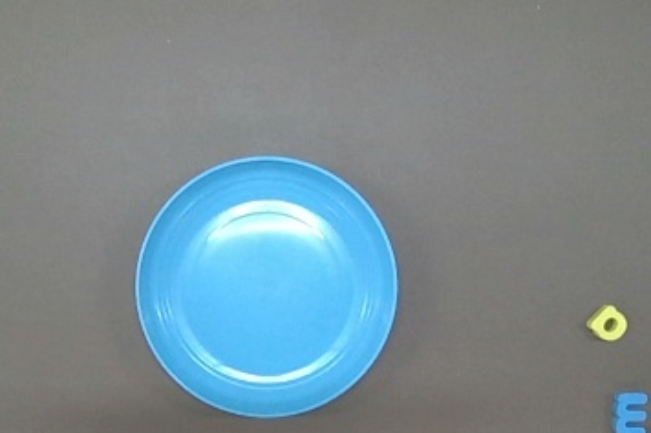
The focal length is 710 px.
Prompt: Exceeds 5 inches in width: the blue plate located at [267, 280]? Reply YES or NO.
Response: YES

